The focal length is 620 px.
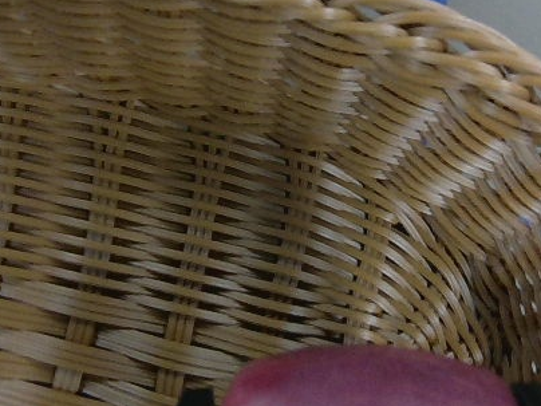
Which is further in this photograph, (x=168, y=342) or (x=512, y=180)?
(x=168, y=342)

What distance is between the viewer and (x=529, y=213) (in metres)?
0.181

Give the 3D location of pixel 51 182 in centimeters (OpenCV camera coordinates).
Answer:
(-7.1, -0.7, 20.8)

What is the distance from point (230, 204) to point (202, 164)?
0.053 feet

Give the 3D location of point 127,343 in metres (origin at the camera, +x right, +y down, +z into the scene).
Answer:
(-0.046, 0.045, 0.206)

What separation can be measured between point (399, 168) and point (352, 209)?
0.073 ft

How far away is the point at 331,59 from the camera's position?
0.545 feet

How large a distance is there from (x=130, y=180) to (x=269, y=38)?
0.071 m

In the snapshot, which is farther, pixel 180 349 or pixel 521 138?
pixel 180 349

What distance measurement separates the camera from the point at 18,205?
0.209 metres

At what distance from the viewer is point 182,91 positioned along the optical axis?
0.197m

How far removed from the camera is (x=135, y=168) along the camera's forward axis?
20.7 centimetres

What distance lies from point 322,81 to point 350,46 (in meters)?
0.019

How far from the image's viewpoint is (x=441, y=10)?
0.502 ft

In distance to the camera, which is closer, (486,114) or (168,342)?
(486,114)

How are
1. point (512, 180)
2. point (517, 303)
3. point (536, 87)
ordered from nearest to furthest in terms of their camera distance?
point (536, 87), point (512, 180), point (517, 303)

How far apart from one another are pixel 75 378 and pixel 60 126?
0.267ft

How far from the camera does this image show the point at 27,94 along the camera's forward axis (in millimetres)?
209

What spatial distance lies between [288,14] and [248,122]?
5.3 centimetres

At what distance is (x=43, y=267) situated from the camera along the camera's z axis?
206 mm

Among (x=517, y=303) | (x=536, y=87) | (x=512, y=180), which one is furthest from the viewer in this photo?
(x=517, y=303)

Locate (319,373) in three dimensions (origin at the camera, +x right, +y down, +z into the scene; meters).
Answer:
(0.011, 0.038, 0.141)

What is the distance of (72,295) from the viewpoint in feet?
0.672
